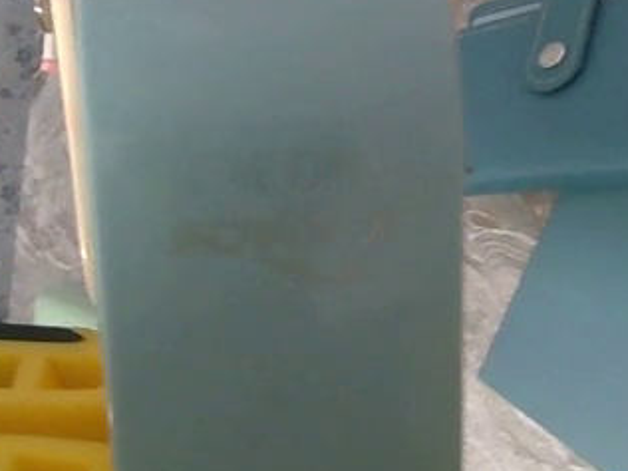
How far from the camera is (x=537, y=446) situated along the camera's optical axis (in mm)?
280

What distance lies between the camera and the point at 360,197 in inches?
2.45

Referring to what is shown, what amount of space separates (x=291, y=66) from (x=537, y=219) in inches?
9.27

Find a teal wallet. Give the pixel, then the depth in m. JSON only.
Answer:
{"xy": [627, 88], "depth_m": 0.228}

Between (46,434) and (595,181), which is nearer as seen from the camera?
(46,434)

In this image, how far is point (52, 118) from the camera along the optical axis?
0.580 m

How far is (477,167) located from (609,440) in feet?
0.324

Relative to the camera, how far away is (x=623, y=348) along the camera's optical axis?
0.790 ft

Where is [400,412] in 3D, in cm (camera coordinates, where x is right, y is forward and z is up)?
(0.7, 6.6, -1.5)

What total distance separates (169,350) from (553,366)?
0.220 metres

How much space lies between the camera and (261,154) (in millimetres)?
61

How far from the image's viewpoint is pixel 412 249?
0.208 ft

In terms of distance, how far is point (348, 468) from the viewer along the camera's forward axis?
6.7cm

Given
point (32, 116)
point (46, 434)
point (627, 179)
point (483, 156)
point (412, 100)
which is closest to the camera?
point (412, 100)

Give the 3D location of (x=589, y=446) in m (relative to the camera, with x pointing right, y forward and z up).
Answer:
(0.090, 0.249, -0.069)

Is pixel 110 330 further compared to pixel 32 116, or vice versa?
pixel 32 116

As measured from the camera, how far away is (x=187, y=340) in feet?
0.207

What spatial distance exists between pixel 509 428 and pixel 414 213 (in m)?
0.247
